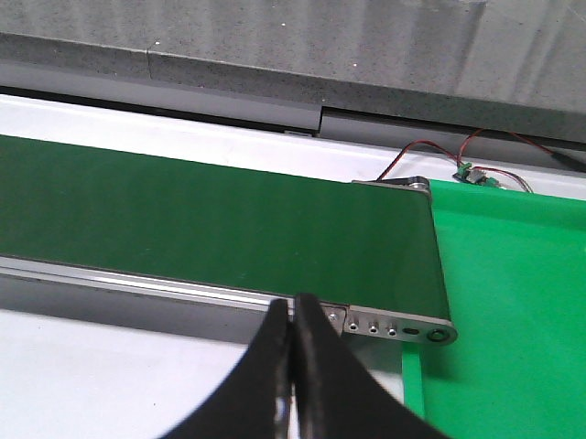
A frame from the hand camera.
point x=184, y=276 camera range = 34.3 cm
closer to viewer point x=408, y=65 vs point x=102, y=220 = Point x=102, y=220
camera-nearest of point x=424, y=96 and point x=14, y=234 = Point x=14, y=234
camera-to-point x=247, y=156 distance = 55.4 cm
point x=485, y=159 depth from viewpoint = 56.9 cm
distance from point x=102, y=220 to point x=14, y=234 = 6.4 cm
